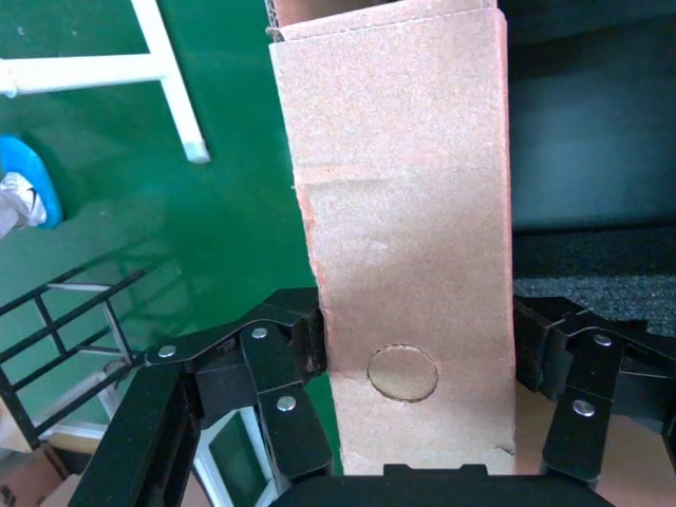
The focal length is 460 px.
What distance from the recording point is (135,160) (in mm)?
1459

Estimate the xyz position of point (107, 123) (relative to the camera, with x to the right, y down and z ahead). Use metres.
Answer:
(-0.691, -0.392, 1.435)

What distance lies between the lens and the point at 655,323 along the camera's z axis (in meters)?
0.340

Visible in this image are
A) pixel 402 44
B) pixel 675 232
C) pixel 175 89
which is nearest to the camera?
pixel 402 44

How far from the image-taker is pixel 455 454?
0.135 m

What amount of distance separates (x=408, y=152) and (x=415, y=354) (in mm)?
56

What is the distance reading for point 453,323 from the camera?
0.123 meters

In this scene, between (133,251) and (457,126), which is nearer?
(457,126)

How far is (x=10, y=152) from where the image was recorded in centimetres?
167.0

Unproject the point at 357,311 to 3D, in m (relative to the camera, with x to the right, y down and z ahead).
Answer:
(0.006, 0.016, 0.131)

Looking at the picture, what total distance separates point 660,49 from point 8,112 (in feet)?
6.021

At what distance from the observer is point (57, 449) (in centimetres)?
149.6

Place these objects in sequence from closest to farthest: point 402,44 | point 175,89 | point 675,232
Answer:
point 402,44 → point 675,232 → point 175,89

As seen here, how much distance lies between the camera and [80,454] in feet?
4.868

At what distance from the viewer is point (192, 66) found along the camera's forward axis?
1236 millimetres

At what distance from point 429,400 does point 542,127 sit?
1.148 feet

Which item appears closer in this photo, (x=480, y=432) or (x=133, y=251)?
(x=480, y=432)

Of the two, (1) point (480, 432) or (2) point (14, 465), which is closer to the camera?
(1) point (480, 432)

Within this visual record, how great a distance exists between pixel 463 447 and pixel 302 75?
0.371ft

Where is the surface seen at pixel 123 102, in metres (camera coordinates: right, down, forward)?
(-0.619, -0.436, 1.378)

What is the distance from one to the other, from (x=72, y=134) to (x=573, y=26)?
1.556 metres

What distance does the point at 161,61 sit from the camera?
49.78 inches

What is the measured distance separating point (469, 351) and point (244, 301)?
1490mm
